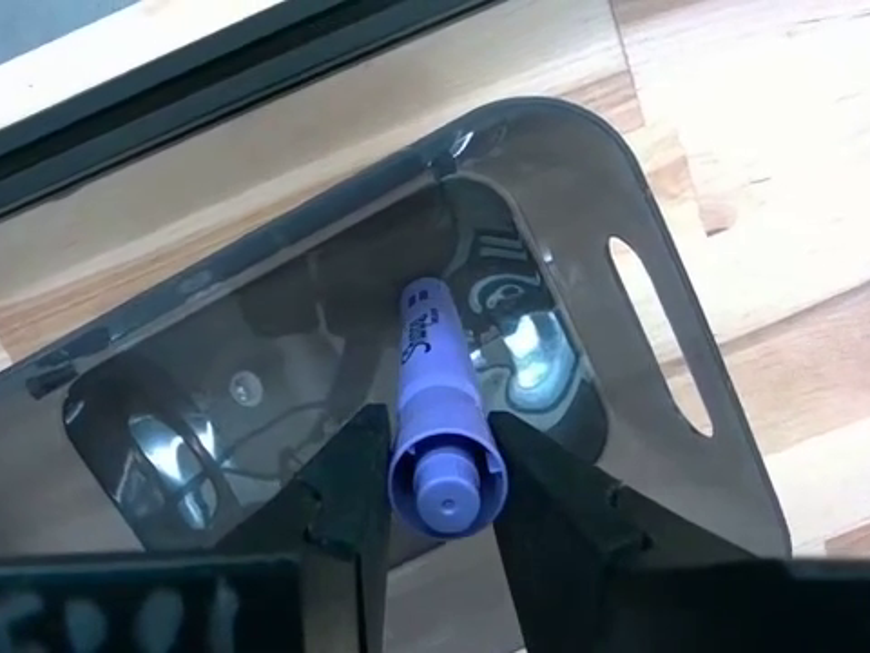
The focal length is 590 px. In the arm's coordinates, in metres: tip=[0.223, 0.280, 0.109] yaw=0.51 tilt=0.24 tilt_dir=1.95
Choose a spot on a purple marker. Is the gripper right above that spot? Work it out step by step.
Purple marker: at (446, 472)
Where the gripper would land: (447, 434)
Error right in the image: about -0.004 m
Error up in the image: about 0.003 m
Image right, in the arm's axes = (cos(yaw), sin(yaw)) = (cos(0.51), sin(0.51)) = (0.873, 0.488)
Image up, in the arm's axes = (-sin(yaw), cos(yaw)) = (-0.488, 0.873)
Move = error right * image right + error up * image up = -0.004 * (0.873, 0.488) + 0.003 * (-0.488, 0.873) = (-0.005, 0.001) m
New position = tip + move = (0.223, 0.280) + (-0.005, 0.001) = (0.218, 0.281) m
Length of the move = sqrt((-0.005)^2 + 0.001^2) = 0.005 m
Lined up (within 0.02 m)? 0.005 < 0.02, so yes
